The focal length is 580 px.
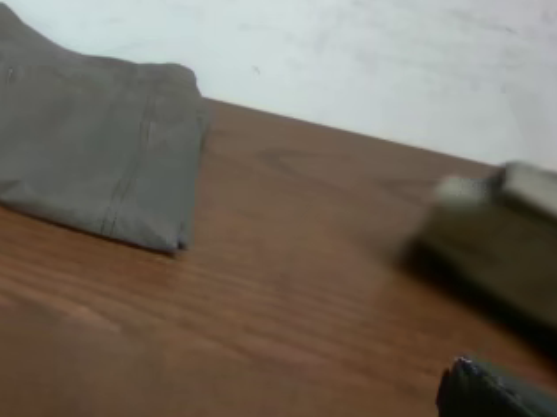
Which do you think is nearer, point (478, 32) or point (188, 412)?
point (188, 412)

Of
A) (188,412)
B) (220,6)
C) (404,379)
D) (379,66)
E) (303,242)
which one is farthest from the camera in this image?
(379,66)

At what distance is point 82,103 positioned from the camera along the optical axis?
42.9cm

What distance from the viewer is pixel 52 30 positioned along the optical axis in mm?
539

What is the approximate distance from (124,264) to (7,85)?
169 millimetres

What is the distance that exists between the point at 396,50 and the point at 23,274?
41.3 cm

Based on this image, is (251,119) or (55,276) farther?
(251,119)

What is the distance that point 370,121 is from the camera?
617mm

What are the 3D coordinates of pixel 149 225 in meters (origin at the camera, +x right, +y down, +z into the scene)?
(-0.083, 0.011, 0.362)

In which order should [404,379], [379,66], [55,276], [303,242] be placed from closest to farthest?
1. [55,276]
2. [404,379]
3. [303,242]
4. [379,66]

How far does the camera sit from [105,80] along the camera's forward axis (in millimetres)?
468

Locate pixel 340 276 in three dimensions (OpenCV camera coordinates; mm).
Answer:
(40, 47, 417)

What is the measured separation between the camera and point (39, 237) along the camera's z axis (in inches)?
13.79

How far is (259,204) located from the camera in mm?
460

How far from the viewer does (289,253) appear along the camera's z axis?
1.374 ft

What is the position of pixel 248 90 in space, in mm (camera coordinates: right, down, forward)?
(-32, -121, 590)

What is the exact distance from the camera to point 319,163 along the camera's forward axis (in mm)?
548

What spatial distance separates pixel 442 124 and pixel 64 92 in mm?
385

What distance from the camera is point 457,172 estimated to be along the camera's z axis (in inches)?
24.41

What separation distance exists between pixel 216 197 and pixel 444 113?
28.4 cm

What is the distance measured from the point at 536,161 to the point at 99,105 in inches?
18.12

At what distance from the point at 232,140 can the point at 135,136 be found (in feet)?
0.431

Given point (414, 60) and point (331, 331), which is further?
point (414, 60)
